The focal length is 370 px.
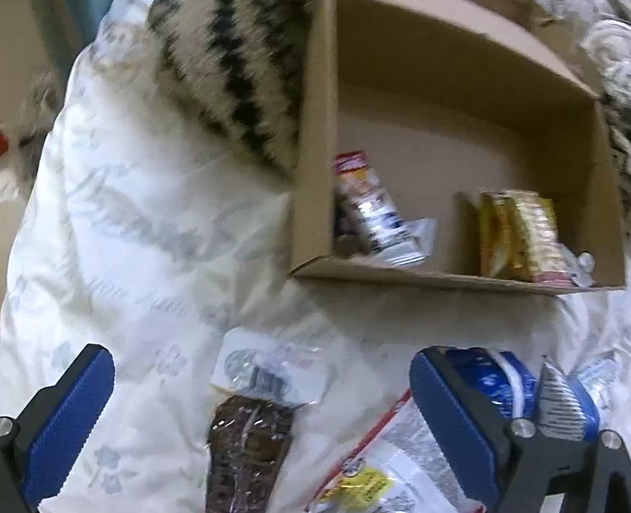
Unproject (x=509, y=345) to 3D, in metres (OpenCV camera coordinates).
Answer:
(0.167, 0.075, 0.274)

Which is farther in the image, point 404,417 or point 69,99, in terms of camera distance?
point 69,99

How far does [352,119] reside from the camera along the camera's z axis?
0.981 feet

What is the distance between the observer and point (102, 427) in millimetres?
181

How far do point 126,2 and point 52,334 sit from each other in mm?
485

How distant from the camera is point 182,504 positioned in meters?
0.17

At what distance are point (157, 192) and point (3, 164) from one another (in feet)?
2.91

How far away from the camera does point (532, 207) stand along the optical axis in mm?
262

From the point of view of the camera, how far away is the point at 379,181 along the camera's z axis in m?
0.29

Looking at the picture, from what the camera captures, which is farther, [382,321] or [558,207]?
[558,207]

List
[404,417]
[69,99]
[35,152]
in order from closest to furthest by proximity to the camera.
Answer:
[404,417]
[69,99]
[35,152]

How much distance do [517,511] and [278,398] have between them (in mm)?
186

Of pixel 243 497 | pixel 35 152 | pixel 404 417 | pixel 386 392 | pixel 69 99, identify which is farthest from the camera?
pixel 35 152

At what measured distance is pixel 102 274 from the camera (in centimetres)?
21.7

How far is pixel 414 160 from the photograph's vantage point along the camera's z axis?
30.7 centimetres

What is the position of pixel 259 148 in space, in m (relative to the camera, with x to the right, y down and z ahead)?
(-0.043, -0.085, 0.278)

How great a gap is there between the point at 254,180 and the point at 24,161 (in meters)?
0.63

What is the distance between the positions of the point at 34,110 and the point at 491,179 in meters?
0.84

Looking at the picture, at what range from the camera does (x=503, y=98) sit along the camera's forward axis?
295mm

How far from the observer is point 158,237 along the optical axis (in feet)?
0.81

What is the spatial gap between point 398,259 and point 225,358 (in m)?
0.13

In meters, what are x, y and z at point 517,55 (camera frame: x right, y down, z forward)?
(0.171, -0.158, 0.232)
